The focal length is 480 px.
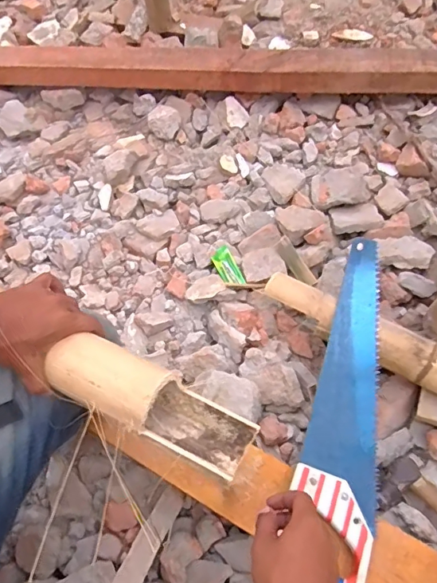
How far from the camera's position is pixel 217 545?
69.9 centimetres

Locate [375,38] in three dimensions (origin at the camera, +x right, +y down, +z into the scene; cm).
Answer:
(38.6, -62.2, 118.1)

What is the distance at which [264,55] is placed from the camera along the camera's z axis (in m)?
1.066

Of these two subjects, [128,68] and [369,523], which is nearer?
[369,523]

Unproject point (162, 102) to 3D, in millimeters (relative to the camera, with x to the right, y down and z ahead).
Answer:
(-131, -445, 1124)

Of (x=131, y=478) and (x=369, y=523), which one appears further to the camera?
(x=131, y=478)

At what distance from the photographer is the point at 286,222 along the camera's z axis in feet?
2.990

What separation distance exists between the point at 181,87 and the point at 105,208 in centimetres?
35.6

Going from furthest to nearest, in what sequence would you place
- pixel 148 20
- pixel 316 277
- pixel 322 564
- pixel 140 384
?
pixel 148 20 > pixel 316 277 > pixel 140 384 > pixel 322 564

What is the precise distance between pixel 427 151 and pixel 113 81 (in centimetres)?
71.9

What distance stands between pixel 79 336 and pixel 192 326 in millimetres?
339

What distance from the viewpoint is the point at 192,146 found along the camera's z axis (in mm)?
1085

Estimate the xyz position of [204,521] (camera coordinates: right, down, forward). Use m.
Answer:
(-0.021, 0.341, 0.706)

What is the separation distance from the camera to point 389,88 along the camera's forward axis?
1020 mm

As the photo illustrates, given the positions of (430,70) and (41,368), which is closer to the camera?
(41,368)

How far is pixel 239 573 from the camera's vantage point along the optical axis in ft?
2.203

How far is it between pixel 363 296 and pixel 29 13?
1239 mm

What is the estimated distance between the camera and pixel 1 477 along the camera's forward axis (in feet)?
1.608

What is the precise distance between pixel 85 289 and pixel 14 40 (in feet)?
2.910

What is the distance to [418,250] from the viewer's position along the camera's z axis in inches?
34.56

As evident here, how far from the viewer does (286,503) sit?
47.0 centimetres

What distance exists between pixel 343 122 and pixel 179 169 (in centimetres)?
37.9

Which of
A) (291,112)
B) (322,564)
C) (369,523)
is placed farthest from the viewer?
(291,112)
